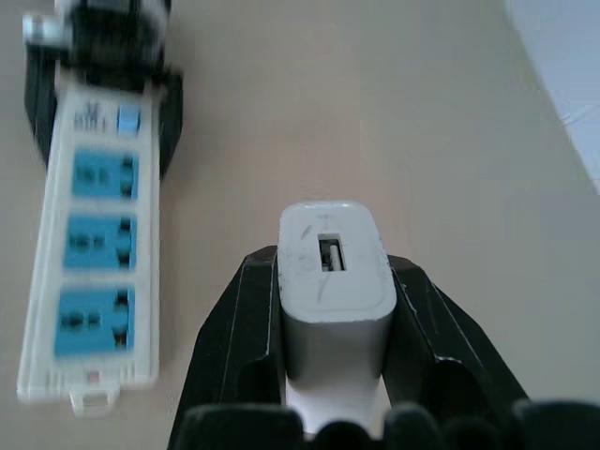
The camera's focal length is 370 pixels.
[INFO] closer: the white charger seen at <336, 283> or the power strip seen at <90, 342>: white charger
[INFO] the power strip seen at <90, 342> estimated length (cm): 19
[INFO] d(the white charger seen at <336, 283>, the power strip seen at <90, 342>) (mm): 163
